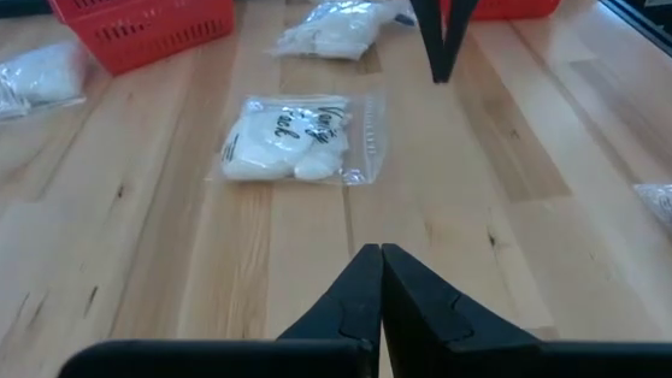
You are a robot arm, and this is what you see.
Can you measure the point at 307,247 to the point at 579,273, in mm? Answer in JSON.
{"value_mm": 140}
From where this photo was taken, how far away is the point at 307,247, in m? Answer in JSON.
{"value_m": 0.216}
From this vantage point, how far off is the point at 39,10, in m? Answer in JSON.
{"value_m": 0.483}
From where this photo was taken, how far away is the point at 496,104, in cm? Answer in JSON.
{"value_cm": 28.5}
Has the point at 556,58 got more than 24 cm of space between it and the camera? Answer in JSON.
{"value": true}
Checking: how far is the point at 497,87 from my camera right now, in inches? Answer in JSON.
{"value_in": 11.8}
